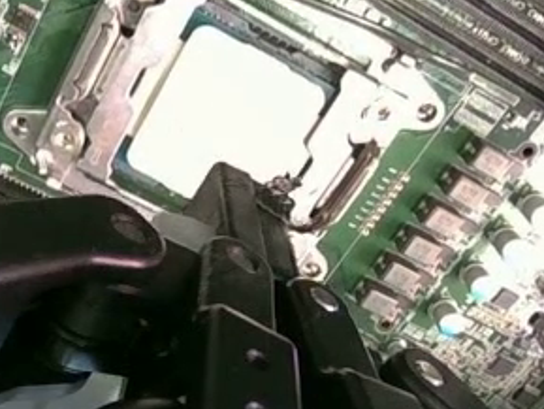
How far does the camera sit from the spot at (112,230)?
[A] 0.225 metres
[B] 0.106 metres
[B]
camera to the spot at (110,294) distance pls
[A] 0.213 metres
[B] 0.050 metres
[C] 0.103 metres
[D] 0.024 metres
[C]
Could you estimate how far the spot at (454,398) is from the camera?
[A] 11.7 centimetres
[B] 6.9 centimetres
[A]
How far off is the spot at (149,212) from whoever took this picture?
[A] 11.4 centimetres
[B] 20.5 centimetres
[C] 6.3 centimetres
[B]
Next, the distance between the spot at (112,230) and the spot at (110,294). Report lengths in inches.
0.4 inches
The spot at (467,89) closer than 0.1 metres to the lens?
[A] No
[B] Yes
[A]
